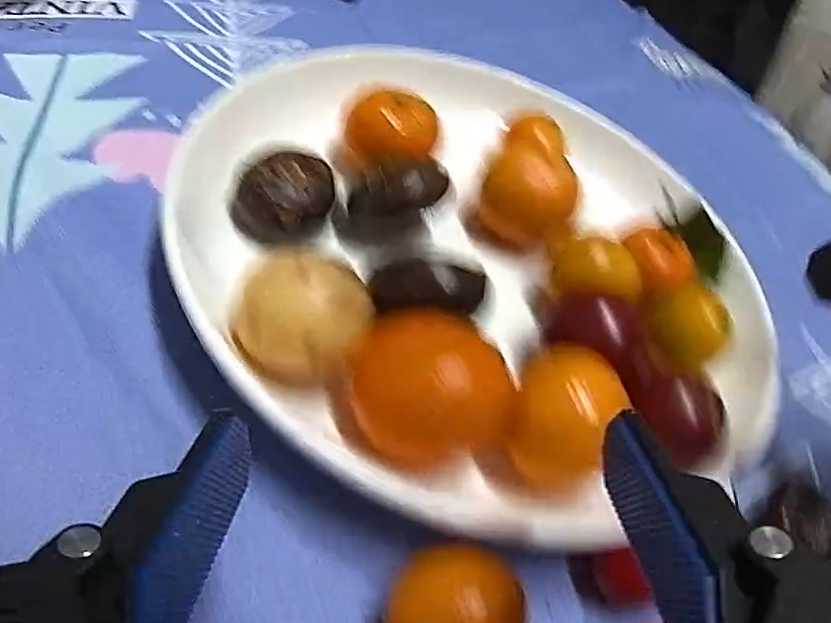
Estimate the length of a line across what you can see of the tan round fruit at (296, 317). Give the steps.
True size ≈ 3.6 cm
Opposite edges: (241, 292), (356, 345)
Size in the image = sqrt((356 - 241)^2 + (345 - 292)^2) = 127 px
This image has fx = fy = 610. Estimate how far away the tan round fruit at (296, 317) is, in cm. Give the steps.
Distance from the camera = focal length * true size / size in the image = 610 * 3.6 / 127 = 17.3 cm
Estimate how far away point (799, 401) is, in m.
0.264
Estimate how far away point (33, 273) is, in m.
0.188
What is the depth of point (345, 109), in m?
0.258
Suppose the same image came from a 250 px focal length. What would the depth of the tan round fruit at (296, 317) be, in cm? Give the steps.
Distance from the camera = focal length * true size / size in the image = 250 * 3.6 / 127 = 7.1 cm
